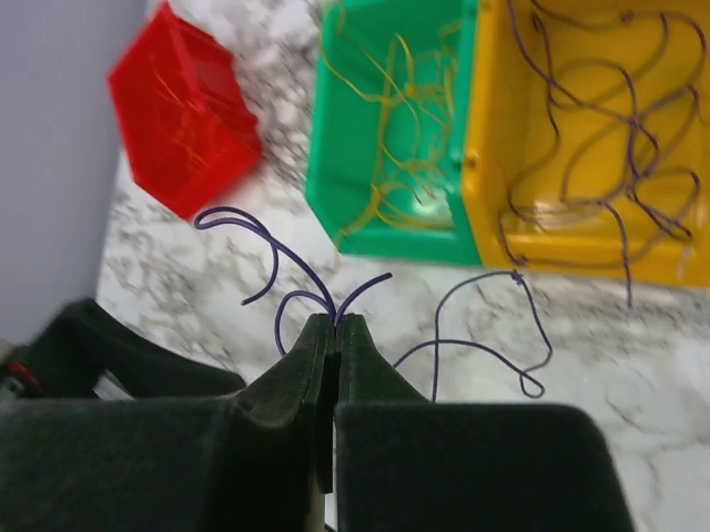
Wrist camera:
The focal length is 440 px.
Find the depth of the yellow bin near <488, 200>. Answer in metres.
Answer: Around 0.252 metres
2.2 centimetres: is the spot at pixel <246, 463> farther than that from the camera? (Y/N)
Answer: Y
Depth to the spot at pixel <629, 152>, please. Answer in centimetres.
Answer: Around 25.7 centimetres
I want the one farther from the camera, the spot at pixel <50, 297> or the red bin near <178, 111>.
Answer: The spot at pixel <50, 297>
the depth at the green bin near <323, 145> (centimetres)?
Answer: Around 31.2 centimetres
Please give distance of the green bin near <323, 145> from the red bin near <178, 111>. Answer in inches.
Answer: Around 10.8 inches
